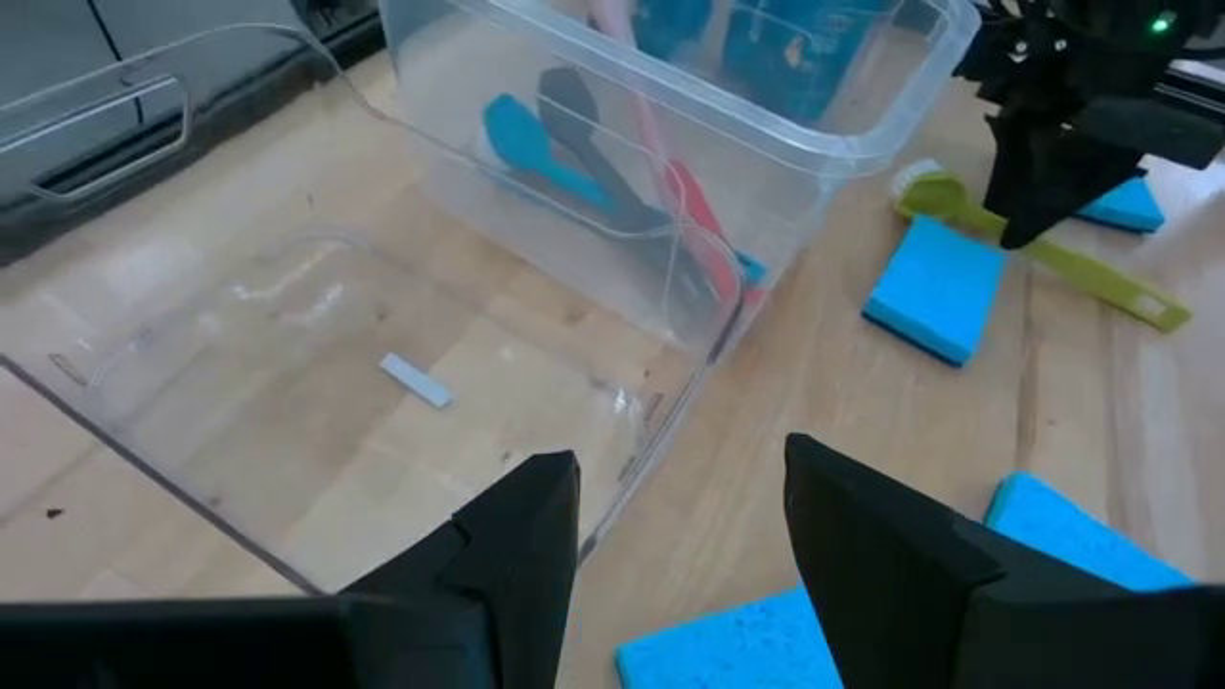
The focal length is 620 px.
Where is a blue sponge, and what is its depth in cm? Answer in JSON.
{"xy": [933, 295], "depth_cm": 36.0}
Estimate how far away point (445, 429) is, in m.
0.279
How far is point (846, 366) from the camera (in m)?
0.338
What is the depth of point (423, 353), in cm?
30.3
